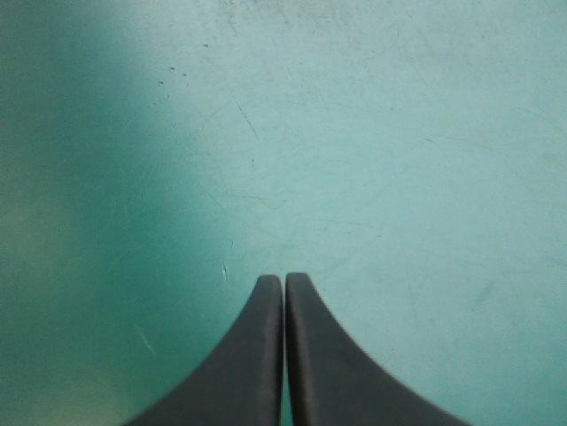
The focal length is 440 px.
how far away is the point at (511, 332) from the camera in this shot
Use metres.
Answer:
Close to 0.238 metres.
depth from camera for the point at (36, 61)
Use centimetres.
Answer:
It's about 31.2 centimetres away.
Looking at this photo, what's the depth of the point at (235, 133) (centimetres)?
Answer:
Estimated at 28.8 centimetres.
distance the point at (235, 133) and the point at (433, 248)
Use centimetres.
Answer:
It's about 14.2 centimetres.
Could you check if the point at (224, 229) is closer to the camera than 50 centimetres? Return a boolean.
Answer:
True
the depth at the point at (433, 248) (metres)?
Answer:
Somewhere near 0.257 metres.
